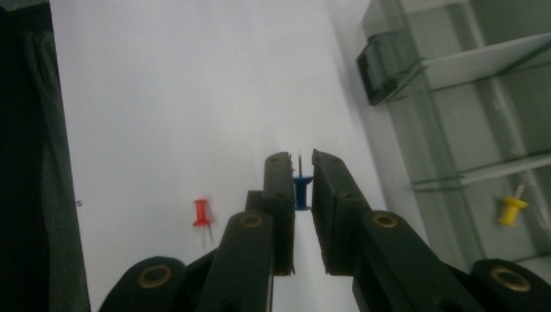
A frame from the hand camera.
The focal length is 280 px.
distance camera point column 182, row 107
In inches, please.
Approx. 6.0 in.
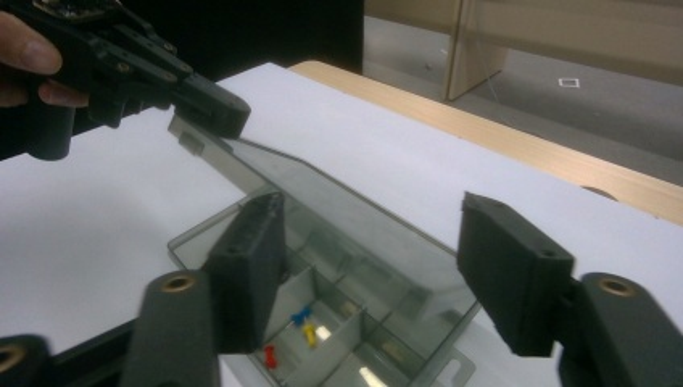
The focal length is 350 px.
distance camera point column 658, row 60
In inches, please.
Approx. 48.1 in.
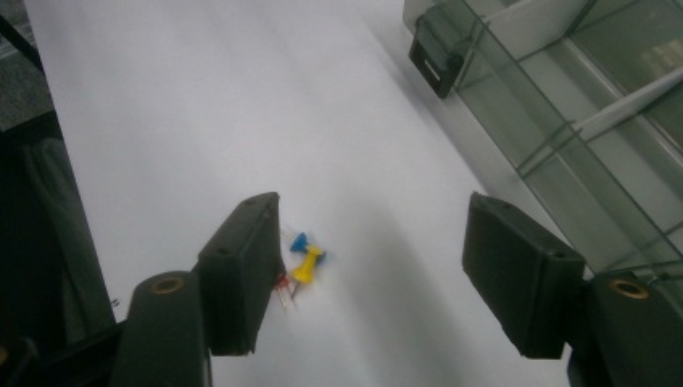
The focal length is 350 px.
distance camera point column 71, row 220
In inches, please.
Approx. 9.0 in.
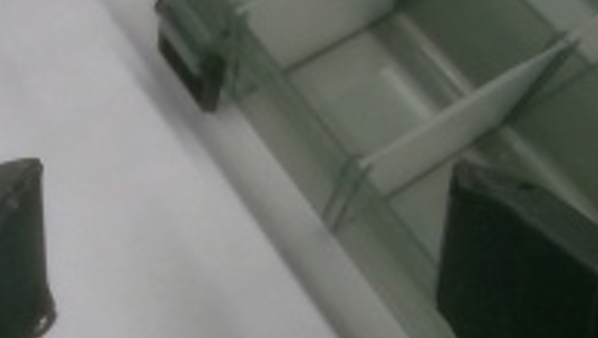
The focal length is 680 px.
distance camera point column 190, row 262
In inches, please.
Approx. 7.0 in.
